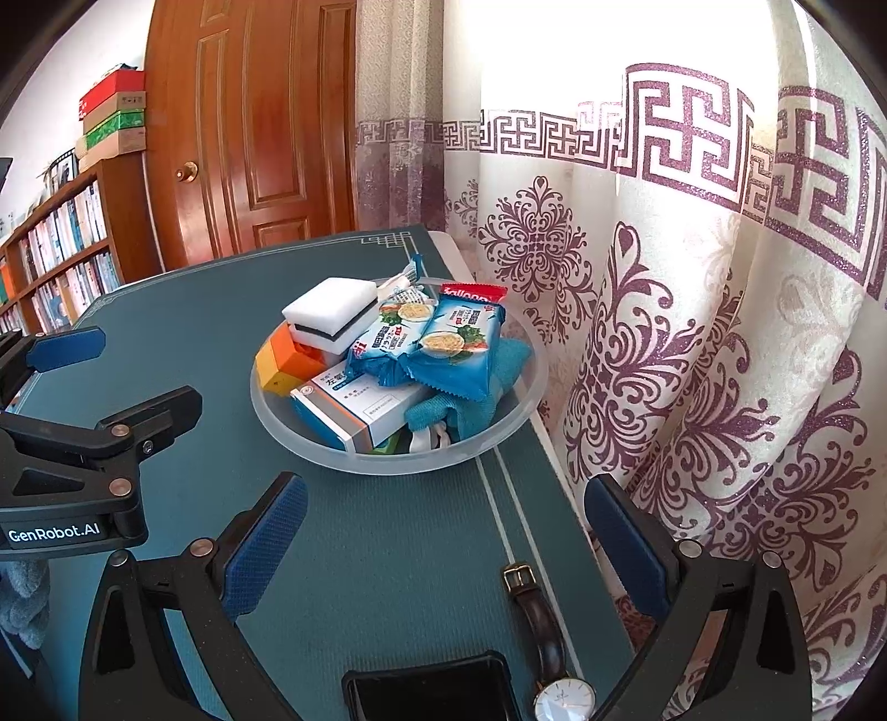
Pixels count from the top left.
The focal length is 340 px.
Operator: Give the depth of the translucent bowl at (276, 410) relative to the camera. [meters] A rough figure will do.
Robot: About 0.21 meters
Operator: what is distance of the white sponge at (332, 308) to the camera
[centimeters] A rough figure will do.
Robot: About 20 centimeters
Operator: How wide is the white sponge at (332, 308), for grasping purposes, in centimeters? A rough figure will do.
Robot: About 6 centimeters
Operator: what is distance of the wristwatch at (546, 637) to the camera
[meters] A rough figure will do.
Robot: About 0.12 meters
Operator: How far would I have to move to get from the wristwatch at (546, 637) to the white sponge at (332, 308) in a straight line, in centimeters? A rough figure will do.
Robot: About 22 centimeters
